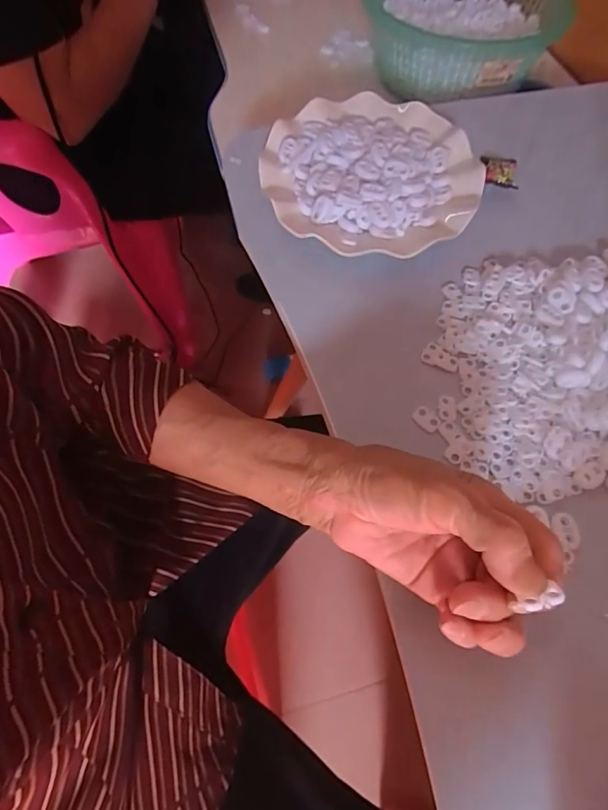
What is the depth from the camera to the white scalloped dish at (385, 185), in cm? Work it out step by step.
Edges: (259, 175), (485, 175)
True size across the view: about 18.6 cm
Size in pixels = 485 - 259 = 226 px
Focal length: about 470 px
Distance = focal length * true size / size in pixels = 470 * 18.6 / 226 = 38.7 cm
